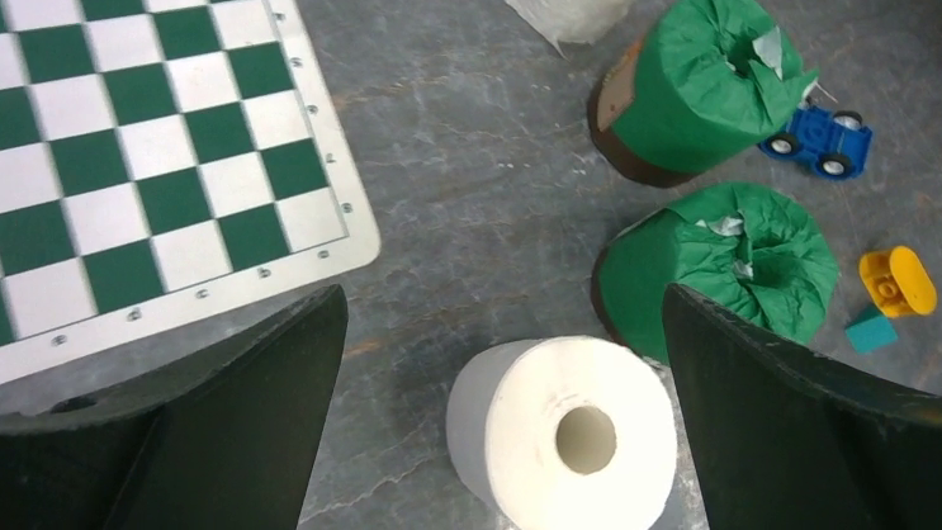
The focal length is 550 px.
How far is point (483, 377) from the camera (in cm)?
31.5
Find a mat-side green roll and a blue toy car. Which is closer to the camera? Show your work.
Mat-side green roll: at (757, 264), depth ≈ 35.0 cm
Blue toy car: at (824, 140), depth ≈ 49.5 cm
Comparison: 35.0 < 49.5
Answer: mat-side green roll
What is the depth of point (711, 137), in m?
0.365
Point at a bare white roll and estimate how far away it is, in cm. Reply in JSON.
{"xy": [559, 415], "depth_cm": 28.4}
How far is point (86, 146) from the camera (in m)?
0.332
